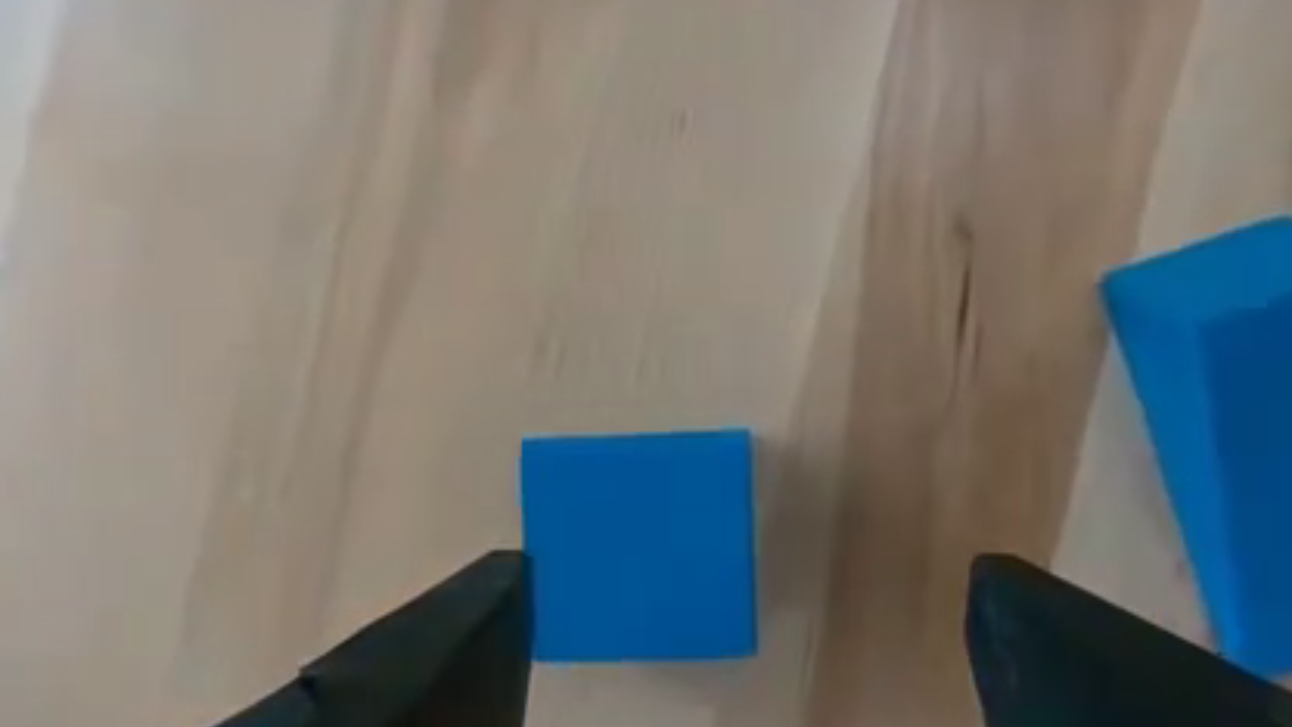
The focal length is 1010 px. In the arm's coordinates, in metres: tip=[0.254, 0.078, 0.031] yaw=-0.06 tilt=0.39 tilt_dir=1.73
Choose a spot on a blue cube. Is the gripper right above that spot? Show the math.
Blue cube: pixel (644, 545)
Where the gripper would land: (771, 560)
Offset right in the image ≈ -0.016 m
Offset up in the image ≈ 0.004 m
Image right, in the arm's axes = (cos(yaw), sin(yaw)) = (cos(-0.06), sin(-0.06)) = (0.998, -0.060)
Image up, in the arm's axes = (-sin(yaw), cos(yaw)) = (0.060, 0.998)
Move = offset right * image right + offset up * image up = -0.016 * (0.998, -0.060) + 0.004 * (0.060, 0.998) = (-0.016, 0.005) m
Goal = tip + move = (0.254, 0.078) + (-0.016, 0.005) = (0.238, 0.083) m
Length of the move = sqrt((-0.016)^2 + 0.005^2) = 0.017 m
Lined up (within 0.02 m)? 0.017 < 0.02, so yes
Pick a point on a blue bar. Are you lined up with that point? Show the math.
Blue bar: pixel (1271, 436)
Where the gripper would land: (771, 560)
Offset right in the image ≈ 0.069 m
Offset up in the image ≈ 0.018 m
Image right, in the arm's axes = (cos(yaw), sin(yaw)) = (cos(-0.06), sin(-0.06)) = (0.998, -0.060)
Image up, in the arm's axes = (-sin(yaw), cos(yaw)) = (0.060, 0.998)
Move = offset right * image right + offset up * image up = 0.069 * (0.998, -0.060) + 0.018 * (0.060, 0.998) = (0.070, 0.014) m
Goal = tip + move = (0.254, 0.078) + (0.070, 0.014) = (0.324, 0.092) m
Length of the move = sqrt(0.070^2 + 0.014^2) = 0.071 m
Lined up (within 0.02 m)? 0.071 >= 0.02, so no
